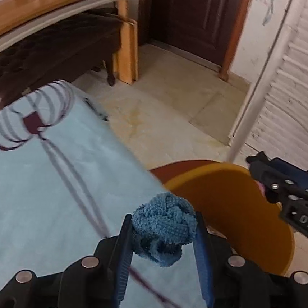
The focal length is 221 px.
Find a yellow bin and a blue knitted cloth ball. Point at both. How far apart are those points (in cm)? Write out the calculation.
Yellow bin: pixel (233, 198), depth ~ 41.3 cm
Blue knitted cloth ball: pixel (163, 236), depth ~ 10.1 cm
Gap in the image plane ~ 14.1 cm
Depth gap = 41.3 - 10.1 = 31.2 cm
Distance = sqrt(gap in the image plane**2 + depth gap**2) = sqrt(14.1**2 + 31.2**2) = 34.2 cm
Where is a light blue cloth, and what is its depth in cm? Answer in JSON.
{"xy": [17, 191], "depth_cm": 20.1}
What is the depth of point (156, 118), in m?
1.31
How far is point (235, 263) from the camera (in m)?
0.07
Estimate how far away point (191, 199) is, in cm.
39.7
